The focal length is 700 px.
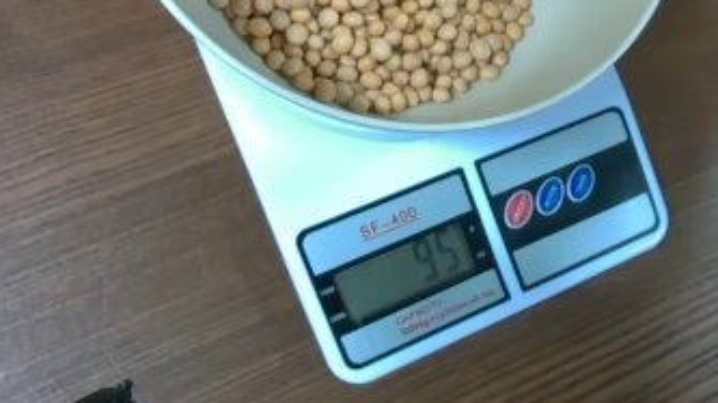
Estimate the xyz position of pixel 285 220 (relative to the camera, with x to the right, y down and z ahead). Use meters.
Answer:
(-0.025, 0.007, 0.262)

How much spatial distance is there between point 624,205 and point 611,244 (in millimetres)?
17

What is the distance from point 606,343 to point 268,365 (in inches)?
5.46

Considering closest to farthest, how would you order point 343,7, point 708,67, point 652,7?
point 652,7 → point 343,7 → point 708,67

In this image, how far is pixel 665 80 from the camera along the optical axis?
301mm

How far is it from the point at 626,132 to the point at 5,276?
0.787 feet

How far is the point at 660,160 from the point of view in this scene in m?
0.297

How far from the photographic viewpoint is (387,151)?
10.42 inches

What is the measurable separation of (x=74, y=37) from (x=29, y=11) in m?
0.018

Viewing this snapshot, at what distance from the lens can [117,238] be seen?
0.277 meters

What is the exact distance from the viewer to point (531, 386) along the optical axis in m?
0.283

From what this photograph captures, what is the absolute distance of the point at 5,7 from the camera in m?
0.283

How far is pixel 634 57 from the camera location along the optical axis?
301 mm

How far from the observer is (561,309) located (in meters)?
0.287

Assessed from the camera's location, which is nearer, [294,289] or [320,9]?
[320,9]

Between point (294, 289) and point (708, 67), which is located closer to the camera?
point (294, 289)

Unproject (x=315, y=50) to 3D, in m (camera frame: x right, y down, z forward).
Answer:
(-0.013, -0.049, 0.232)

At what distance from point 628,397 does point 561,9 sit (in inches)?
6.49

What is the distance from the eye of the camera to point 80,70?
282 millimetres

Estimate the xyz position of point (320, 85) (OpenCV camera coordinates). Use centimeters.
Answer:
(-1.2, -3.8, 23.1)

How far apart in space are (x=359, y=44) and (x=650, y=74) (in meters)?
0.148

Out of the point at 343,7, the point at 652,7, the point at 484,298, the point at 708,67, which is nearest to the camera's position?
the point at 652,7

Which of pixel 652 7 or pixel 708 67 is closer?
pixel 652 7
